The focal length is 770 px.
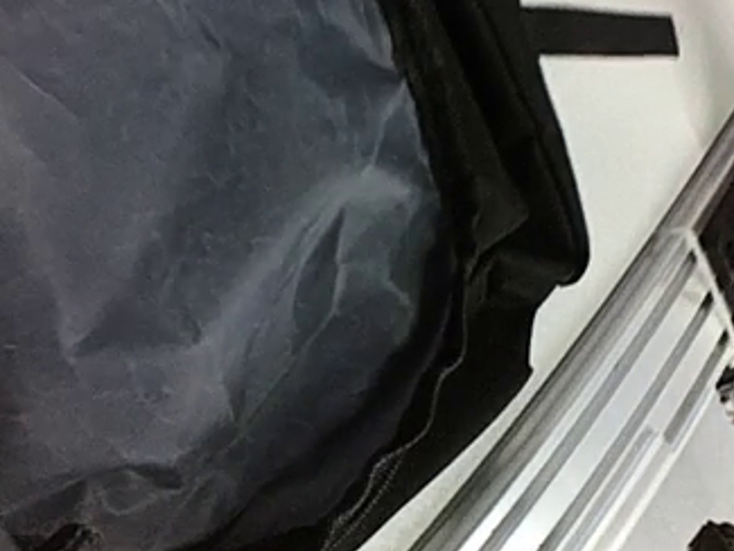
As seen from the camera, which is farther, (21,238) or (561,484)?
(561,484)

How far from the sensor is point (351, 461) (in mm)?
213

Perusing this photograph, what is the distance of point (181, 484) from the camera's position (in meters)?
0.20

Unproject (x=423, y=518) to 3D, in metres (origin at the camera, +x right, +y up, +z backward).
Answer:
(0.022, -0.099, -0.303)

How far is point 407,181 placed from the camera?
0.21 meters

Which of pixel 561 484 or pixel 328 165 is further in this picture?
pixel 561 484

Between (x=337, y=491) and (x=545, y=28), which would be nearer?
(x=337, y=491)

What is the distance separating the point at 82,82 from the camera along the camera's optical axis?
0.16 meters

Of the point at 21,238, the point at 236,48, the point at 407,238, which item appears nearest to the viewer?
the point at 21,238

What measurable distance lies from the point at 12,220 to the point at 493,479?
0.23 m

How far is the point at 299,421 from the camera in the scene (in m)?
0.21

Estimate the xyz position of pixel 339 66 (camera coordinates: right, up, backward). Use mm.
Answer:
(-7, 55, -197)

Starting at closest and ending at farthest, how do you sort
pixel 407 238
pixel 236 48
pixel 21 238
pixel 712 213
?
pixel 21 238 < pixel 236 48 < pixel 407 238 < pixel 712 213

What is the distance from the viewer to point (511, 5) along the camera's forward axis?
248 millimetres

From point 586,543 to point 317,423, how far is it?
195 millimetres

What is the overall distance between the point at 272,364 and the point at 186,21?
0.290ft

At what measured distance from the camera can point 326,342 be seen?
202mm

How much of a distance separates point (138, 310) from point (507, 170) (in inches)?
5.25

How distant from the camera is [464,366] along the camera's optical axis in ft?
0.91

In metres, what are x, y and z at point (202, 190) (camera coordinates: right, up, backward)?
(-0.039, 0.020, -0.180)

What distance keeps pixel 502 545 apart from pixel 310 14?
23.1 cm

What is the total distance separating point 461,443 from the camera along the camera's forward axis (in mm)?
281

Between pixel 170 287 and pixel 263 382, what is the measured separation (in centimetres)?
3.6
